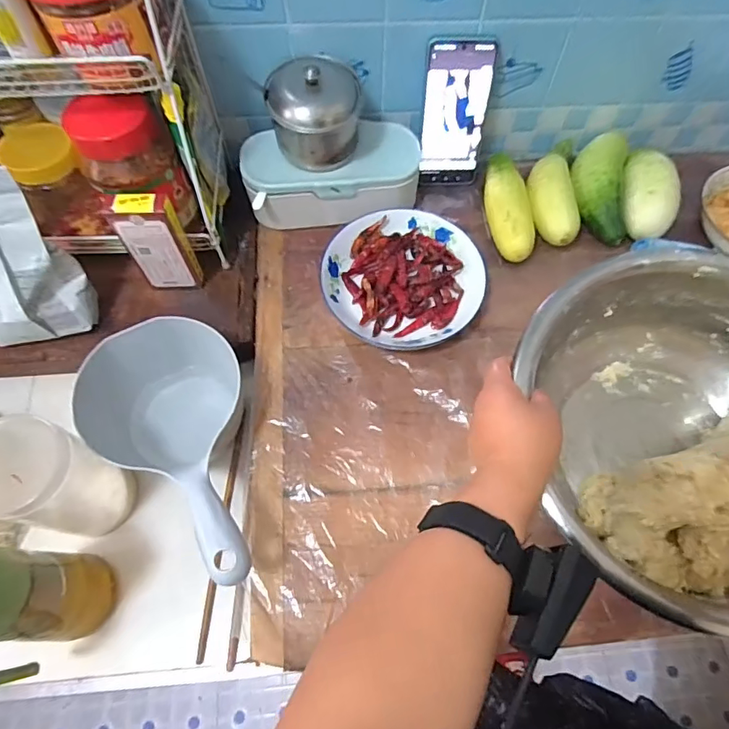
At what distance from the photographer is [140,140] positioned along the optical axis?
477 mm

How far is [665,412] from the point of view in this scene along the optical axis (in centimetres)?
49.6

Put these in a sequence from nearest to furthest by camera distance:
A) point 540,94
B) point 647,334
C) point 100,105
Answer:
point 100,105 → point 647,334 → point 540,94

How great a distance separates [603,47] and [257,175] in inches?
15.32

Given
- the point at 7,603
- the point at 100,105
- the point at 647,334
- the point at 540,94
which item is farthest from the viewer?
the point at 540,94

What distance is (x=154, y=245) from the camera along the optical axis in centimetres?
50.5

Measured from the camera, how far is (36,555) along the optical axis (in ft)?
1.276

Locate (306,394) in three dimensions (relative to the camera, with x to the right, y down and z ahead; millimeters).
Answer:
(-60, 34, 515)

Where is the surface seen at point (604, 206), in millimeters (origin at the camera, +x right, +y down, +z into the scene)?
(276, -180, 559)

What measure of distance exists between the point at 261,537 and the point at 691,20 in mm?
667

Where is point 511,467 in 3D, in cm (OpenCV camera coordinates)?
(10.3, 7.3, 33.1)

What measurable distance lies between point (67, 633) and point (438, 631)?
363 mm

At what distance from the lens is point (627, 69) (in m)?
0.542

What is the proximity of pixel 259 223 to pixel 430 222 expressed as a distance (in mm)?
205

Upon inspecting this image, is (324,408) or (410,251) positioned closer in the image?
(324,408)

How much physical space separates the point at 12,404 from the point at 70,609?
260 millimetres

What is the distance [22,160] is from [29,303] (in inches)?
5.39

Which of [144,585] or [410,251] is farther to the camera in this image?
[410,251]

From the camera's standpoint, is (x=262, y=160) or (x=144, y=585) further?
(x=262, y=160)

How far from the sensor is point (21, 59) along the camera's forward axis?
0.419 m

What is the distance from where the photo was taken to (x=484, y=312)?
0.558 meters

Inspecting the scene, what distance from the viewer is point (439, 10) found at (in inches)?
19.32

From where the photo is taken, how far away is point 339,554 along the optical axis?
17.80 inches
